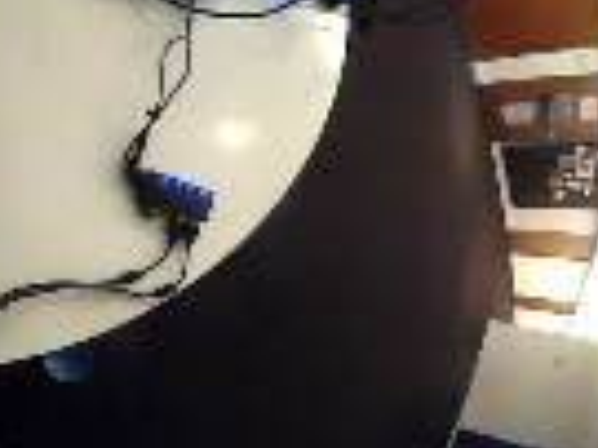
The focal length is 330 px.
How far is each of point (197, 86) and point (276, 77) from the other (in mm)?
134

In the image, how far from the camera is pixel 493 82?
2.047m

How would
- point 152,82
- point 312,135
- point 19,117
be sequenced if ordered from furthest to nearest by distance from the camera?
1. point 312,135
2. point 152,82
3. point 19,117

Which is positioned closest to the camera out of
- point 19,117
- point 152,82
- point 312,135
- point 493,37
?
point 19,117

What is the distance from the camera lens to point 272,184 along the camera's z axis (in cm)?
47.3

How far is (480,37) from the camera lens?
6.305ft

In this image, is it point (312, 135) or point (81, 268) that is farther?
point (312, 135)

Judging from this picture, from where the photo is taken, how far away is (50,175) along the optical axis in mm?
268

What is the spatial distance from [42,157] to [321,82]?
1.401ft

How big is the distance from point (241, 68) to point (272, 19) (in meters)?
0.103

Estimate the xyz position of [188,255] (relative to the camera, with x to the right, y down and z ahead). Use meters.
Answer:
(-0.128, 0.038, 0.377)

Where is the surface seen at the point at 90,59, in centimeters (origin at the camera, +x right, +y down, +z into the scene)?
(-21.2, -16.8, 27.6)

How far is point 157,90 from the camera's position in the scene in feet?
1.104

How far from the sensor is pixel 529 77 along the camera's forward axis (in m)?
1.836

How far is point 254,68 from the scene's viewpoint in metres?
0.429

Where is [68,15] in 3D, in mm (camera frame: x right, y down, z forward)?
(-229, -211, 247)

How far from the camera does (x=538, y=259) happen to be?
2473 millimetres

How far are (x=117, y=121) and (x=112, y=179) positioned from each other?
6.3 centimetres

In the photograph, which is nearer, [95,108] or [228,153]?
[95,108]

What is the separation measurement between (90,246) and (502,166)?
2751 millimetres

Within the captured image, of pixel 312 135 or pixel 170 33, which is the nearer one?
pixel 170 33

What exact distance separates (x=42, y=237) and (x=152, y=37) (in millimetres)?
252

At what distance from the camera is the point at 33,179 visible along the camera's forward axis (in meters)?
0.255
